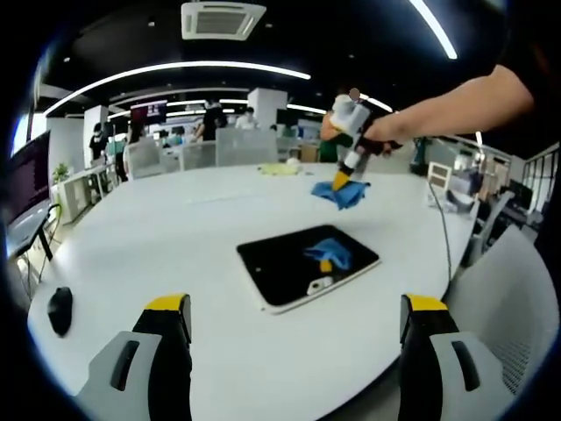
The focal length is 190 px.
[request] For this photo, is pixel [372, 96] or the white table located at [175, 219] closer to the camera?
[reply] The white table located at [175, 219].
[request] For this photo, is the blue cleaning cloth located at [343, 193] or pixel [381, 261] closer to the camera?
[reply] Pixel [381, 261].
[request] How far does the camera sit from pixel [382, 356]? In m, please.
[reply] 0.147 meters or so.
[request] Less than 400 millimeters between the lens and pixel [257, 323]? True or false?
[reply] True.
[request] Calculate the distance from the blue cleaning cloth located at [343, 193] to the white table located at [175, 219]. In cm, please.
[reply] I get 41.4 centimeters.
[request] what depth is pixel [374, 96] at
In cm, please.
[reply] It's 420.6 centimeters away.
